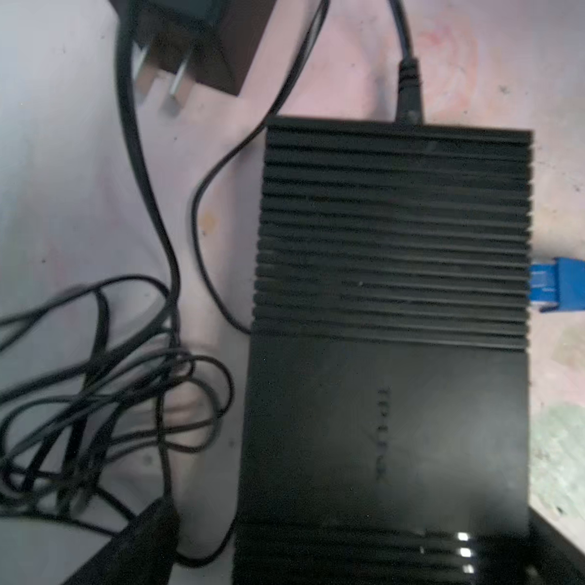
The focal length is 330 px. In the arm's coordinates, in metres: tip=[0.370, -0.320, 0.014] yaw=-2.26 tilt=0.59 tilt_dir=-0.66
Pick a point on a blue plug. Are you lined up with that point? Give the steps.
Blue plug: pixel (580, 284)
Spot straight below the gripper: (329, 510)
Gap right in the picture ≈ 0.067 m
Gap up in the picture ≈ 0.058 m
Picture right, in the arm's axes = (cos(yaw), sin(yaw)) = (cos(-2.26), sin(-2.26)) = (-0.636, -0.772)
Picture up, in the arm's axes = (-sin(yaw), cos(yaw)) = (0.772, -0.636)
Move = gap right × picture right + gap up × picture up = 0.067 × (-0.636, -0.772) + 0.058 × (0.772, -0.636) = (0.002, -0.089) m
Goal = tip + move = (0.370, -0.320) + (0.002, -0.089) = (0.372, -0.409) m
Length of the move = √(0.002² + (-0.089)²) = 0.089 m
Lined up (within 0.02 m)? 0.089 ≥ 0.02, so no
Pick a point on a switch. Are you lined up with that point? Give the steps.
Switch: pixel (388, 313)
Spot straight below the gripper: (329, 510)
Gap right in the picture ≈ 0.014 m
Gap up in the picture ≈ 0.049 m
Picture right, in the arm's axes = (cos(yaw), sin(yaw)) = (cos(-2.26), sin(-2.26)) = (-0.636, -0.772)
Picture up, in the arm's axes = (-sin(yaw), cos(yaw)) = (0.772, -0.636)
Move = gap right × picture right + gap up × picture up = 0.014 × (-0.636, -0.772) + 0.049 × (0.772, -0.636) = (0.029, -0.042) m
Goal = tip + move = (0.370, -0.320) + (0.029, -0.042) = (0.399, -0.362) m
Length of the move = √(0.029² + (-0.042)²) = 0.051 m
Lined up (within 0.02 m)? 0.051 ≥ 0.02, so no
